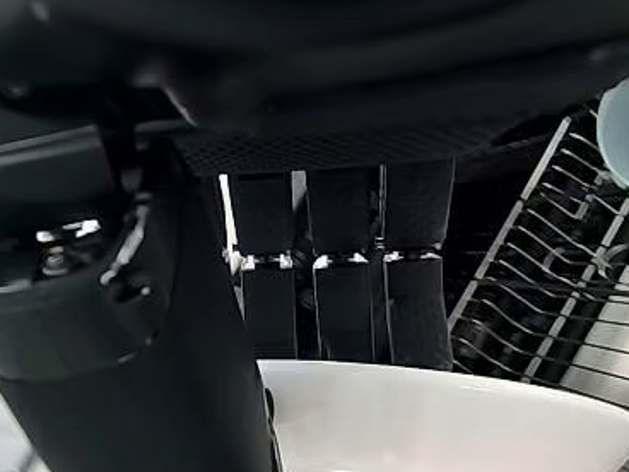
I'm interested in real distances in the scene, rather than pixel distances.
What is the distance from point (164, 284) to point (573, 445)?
0.369 ft

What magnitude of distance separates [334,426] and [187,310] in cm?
6.6

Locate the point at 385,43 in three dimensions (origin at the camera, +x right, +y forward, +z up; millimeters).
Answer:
(6, 49, 16)

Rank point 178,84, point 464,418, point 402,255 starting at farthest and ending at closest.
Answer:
1. point 402,255
2. point 464,418
3. point 178,84

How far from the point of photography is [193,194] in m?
0.068

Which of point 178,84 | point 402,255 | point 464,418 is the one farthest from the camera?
point 402,255

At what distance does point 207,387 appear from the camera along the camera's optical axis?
6.5 cm

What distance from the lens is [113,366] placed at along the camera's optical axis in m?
0.057

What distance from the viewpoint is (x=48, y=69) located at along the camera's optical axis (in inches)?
1.97

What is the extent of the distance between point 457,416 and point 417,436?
0.010 m

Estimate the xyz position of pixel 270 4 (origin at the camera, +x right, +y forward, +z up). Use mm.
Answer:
(-4, 45, 19)

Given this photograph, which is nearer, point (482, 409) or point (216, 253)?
point (216, 253)

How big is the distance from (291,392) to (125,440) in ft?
0.182

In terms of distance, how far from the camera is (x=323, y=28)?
0.047 metres

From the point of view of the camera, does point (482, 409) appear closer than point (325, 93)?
No

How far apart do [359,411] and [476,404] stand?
0.027 meters

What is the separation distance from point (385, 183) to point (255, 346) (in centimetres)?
5.7

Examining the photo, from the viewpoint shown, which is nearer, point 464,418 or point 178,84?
point 178,84

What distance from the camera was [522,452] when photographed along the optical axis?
122mm

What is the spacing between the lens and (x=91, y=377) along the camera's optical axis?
5.7 cm

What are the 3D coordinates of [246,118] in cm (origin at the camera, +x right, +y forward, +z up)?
(-0.7, 5.6, 1.2)

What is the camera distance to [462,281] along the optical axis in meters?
0.511

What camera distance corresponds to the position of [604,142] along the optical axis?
365 mm
